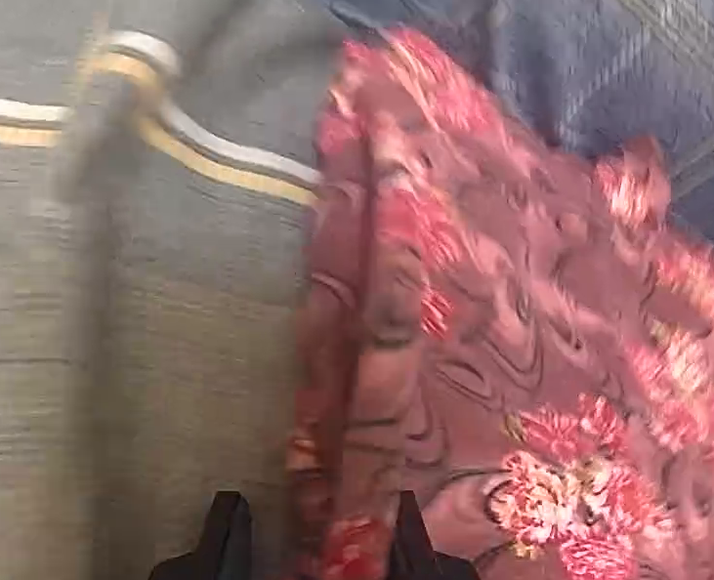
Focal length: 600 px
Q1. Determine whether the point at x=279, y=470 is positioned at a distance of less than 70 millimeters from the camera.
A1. no

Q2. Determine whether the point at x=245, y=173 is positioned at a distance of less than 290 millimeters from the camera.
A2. yes

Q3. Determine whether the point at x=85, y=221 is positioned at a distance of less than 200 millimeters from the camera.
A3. yes

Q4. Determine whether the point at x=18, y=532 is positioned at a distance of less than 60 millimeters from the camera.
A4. no

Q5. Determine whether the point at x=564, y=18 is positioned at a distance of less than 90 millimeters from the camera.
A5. no

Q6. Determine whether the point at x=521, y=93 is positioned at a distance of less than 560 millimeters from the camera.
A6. yes

